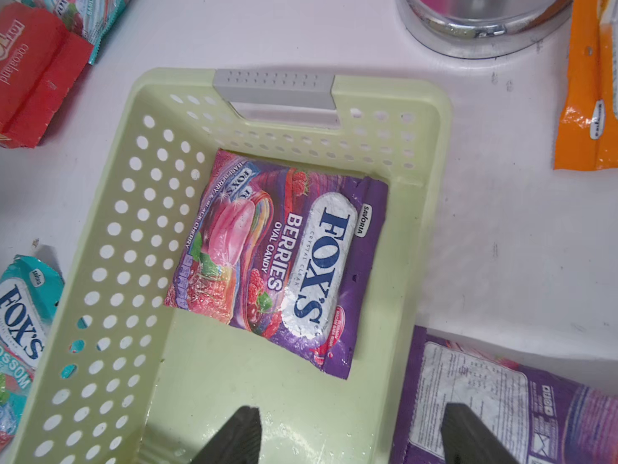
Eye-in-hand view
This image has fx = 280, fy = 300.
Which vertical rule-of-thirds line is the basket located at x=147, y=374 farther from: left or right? right
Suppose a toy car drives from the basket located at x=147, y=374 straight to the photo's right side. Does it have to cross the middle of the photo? yes
